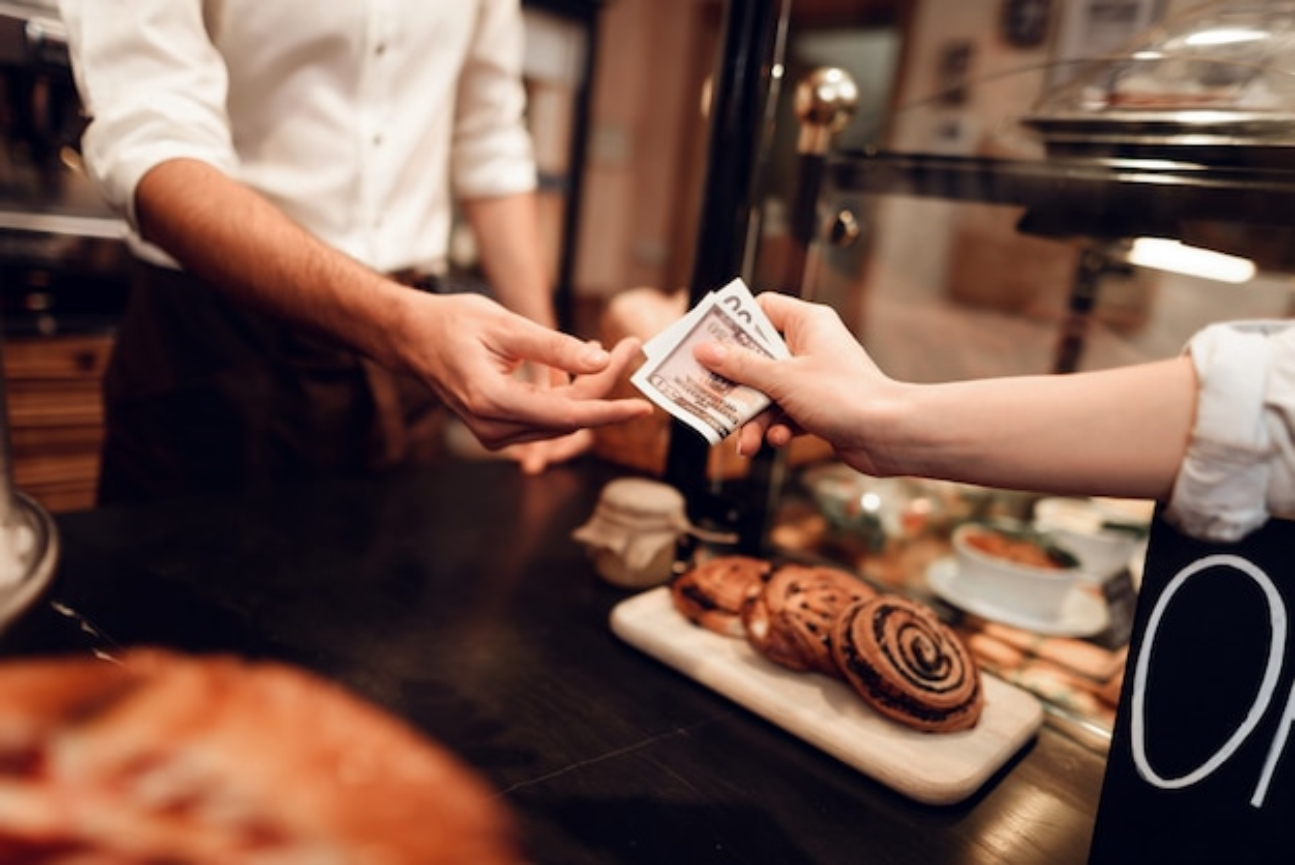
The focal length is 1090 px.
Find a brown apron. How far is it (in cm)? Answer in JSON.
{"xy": [245, 400], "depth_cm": 105.6}
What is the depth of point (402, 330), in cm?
71.1
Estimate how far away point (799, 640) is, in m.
0.708
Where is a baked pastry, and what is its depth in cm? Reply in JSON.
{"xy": [909, 665], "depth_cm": 67.7}
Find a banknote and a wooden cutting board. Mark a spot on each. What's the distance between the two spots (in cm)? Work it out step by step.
Banknote: pixel (696, 379), depth ≈ 63.7 cm
Wooden cutting board: pixel (834, 706), depth ≈ 68.6 cm
Offset across the image ≈ 22.2 cm
Depth offset = 68.6 - 63.7 = 4.9 cm
Distance = sqrt(offset across the image^2 + depth offset^2) = sqrt(22.2^2 + 4.9^2) = 22.7 cm
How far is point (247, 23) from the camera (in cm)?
94.9
